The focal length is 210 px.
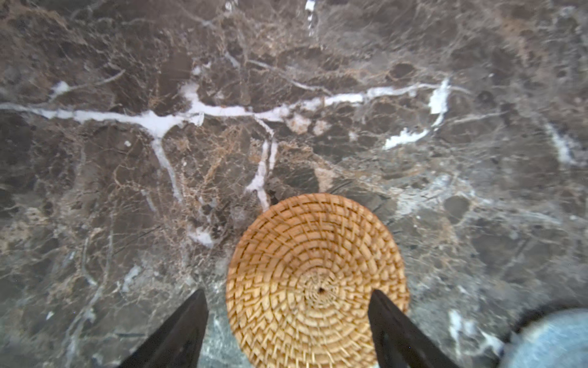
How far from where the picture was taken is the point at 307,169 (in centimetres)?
12.5

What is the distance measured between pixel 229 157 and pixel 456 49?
0.511 ft

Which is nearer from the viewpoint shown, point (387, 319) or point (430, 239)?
point (387, 319)

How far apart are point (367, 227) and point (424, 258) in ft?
0.14

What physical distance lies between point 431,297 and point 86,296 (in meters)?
0.20

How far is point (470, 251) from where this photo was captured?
127mm

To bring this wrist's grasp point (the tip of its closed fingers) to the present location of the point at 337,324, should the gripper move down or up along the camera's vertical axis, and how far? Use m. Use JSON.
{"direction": "down", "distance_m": 0.026}

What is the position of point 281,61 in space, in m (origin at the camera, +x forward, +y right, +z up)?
(0.125, -0.003, 0.069)

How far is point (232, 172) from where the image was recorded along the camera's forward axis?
0.12 m

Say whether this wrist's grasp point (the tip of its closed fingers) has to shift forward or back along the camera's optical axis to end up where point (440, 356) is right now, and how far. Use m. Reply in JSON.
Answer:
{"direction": "back", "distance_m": 0.035}

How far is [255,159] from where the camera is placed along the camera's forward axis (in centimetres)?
12.4

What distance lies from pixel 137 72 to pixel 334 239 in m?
0.15

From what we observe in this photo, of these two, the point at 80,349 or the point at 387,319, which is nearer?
the point at 387,319

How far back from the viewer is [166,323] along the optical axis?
0.07 metres

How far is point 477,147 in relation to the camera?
12.9cm

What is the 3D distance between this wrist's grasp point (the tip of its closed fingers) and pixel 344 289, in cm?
4.4

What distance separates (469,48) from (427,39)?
27 millimetres

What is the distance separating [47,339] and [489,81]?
30.4 cm

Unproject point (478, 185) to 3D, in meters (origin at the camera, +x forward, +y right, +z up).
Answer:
(0.129, 0.120, -0.001)

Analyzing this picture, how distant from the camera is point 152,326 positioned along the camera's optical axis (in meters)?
0.12

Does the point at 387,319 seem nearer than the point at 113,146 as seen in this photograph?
Yes

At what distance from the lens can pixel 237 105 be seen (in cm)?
12.4

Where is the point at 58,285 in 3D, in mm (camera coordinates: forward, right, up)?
(119, -132, -55)

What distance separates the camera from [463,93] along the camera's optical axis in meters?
0.13

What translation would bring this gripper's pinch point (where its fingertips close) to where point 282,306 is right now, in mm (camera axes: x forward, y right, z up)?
(25, -1, -15)
